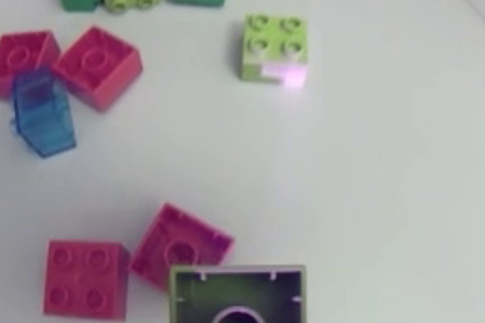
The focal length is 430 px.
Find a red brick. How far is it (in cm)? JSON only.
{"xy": [89, 276], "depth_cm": 16.3}
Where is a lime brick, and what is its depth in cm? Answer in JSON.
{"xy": [275, 44], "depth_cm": 19.3}
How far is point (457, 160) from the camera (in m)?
0.204
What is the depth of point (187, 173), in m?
0.195
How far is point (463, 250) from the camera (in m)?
0.192
